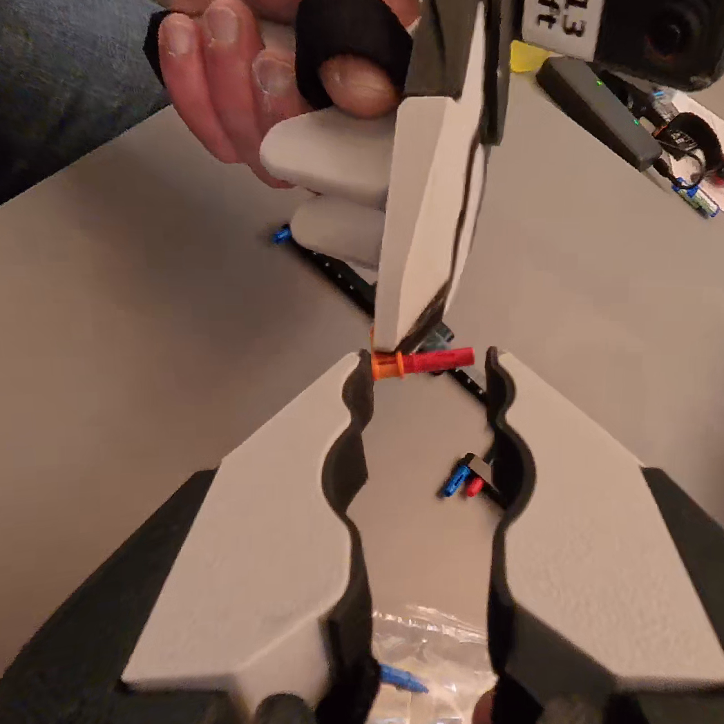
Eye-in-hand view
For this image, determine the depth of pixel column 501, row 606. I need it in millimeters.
Roughly 68 mm from the viewpoint.
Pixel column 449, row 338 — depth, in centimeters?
Maybe 27.8 cm.
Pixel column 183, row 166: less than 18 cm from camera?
no
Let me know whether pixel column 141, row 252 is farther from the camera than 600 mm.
no
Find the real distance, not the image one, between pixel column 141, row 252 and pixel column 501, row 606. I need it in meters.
approx 0.223 m
